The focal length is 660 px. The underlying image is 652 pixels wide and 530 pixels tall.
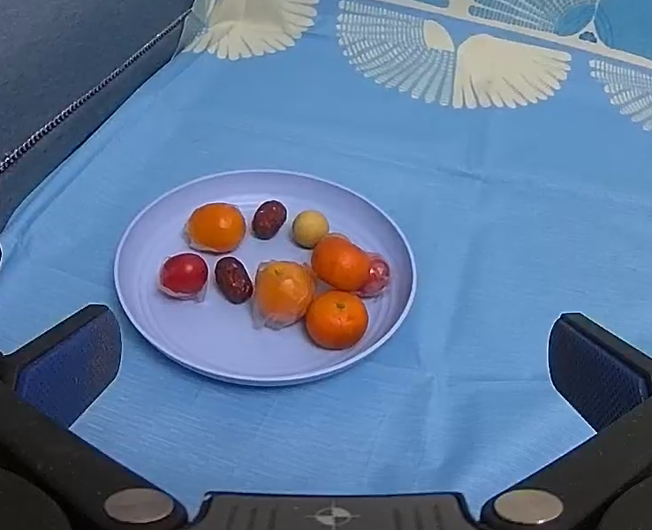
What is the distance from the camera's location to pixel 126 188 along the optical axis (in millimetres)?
513

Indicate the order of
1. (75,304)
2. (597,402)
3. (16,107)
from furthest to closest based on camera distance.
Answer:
(16,107)
(75,304)
(597,402)

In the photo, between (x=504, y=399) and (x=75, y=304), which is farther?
(x=75, y=304)

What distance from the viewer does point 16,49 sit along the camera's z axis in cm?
44.7

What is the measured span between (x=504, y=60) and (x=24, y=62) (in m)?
0.499

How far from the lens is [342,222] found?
1.589 feet

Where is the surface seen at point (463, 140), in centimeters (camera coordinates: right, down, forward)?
(12.8, -11.4, 59.6)

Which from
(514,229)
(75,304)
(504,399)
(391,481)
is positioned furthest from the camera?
(514,229)

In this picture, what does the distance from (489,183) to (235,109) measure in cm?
25.0

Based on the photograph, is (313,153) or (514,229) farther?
(313,153)

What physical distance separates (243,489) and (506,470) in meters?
0.143

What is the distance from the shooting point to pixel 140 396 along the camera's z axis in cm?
37.7

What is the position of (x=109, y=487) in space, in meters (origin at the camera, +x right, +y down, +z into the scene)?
(-0.022, 0.024, 0.065)

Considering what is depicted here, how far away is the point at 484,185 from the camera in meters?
0.546

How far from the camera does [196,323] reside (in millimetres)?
417

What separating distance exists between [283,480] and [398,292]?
14.8 centimetres

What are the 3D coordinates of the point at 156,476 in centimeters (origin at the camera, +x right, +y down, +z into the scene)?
(-9.1, 11.8, 34.1)

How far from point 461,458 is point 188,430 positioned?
0.153 metres

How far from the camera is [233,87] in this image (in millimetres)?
647

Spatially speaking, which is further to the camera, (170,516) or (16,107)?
(16,107)

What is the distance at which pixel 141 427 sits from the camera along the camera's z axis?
0.362 metres

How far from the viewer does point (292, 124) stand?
603mm

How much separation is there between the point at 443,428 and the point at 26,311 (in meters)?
0.274
